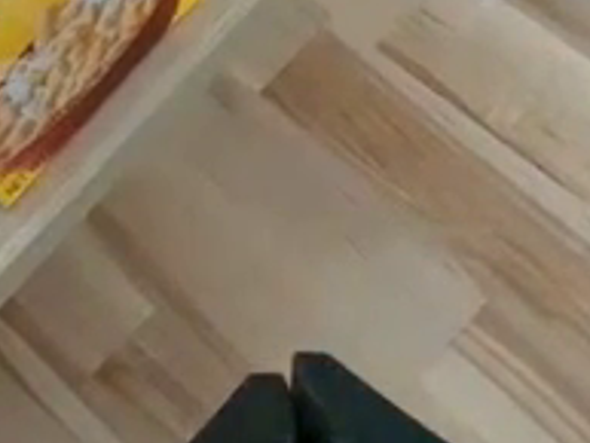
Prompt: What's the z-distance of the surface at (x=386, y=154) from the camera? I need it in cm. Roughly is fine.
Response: 38 cm.

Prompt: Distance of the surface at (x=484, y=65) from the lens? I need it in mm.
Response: 391 mm.

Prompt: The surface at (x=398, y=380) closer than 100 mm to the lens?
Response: No.

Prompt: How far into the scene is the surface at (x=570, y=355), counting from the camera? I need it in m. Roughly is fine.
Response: 0.35 m.

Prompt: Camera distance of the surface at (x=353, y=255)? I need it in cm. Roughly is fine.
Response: 37 cm.

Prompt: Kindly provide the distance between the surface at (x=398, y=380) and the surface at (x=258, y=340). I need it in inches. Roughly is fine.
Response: 2 in.

